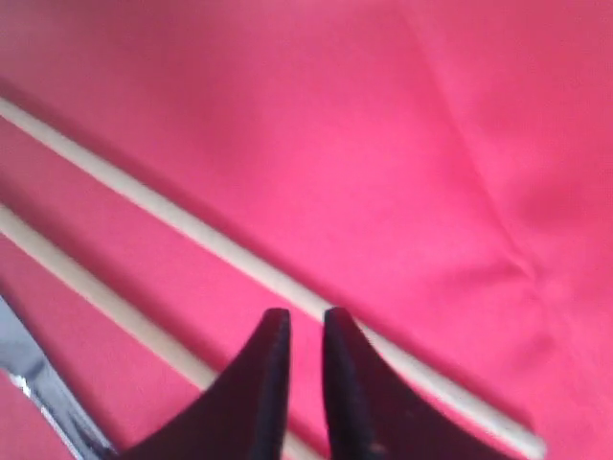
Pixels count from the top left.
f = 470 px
Query: Q: distance between point x=319, y=264 and the chopstick at x=191, y=224?
Result: 1.8 inches
Query: What is the depth value of the chopstick at x=191, y=224?
Result: 6.4 inches
Query: please estimate depth for point x=303, y=33
Result: 7.2 inches
Query: Work out how far the red cloth at x=431, y=144 is from the camera's viewpoint.
Result: 7.1 inches
Query: Distance between point x=303, y=33 and the red cloth at x=431, y=144 please
Result: 2.6 inches
Query: Which is closer to where the photo was taken from, point x=319, y=264 or point x=235, y=403?
Result: Point x=235, y=403
Query: Is point x=216, y=253 more distant from the camera than 4.9 inches? (yes/no)
Result: Yes
